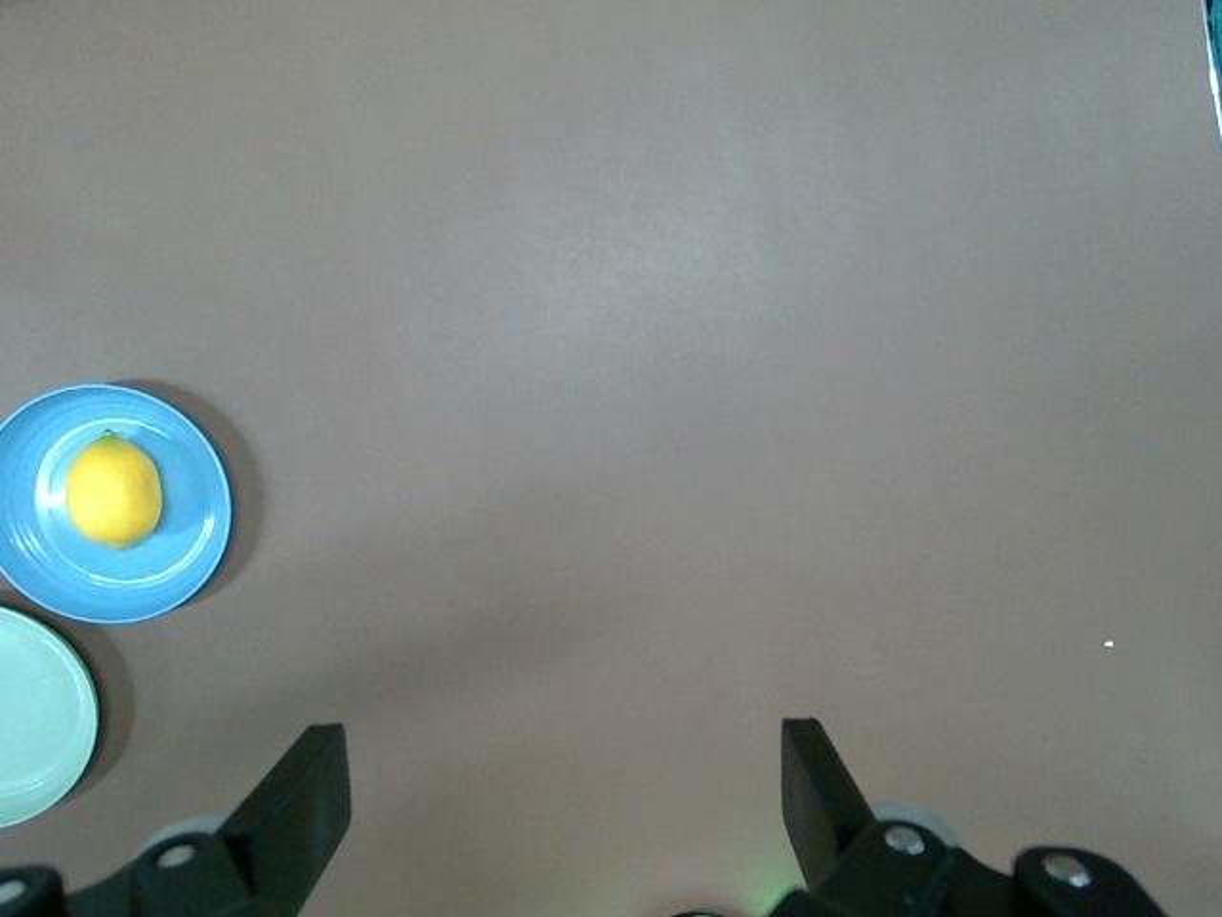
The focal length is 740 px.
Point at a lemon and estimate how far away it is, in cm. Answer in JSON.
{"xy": [111, 491], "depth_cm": 55.8}
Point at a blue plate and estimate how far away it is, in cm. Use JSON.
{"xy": [86, 581], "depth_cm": 61.4}
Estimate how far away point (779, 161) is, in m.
0.62
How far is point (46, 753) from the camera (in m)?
0.63
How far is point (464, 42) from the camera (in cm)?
59.5
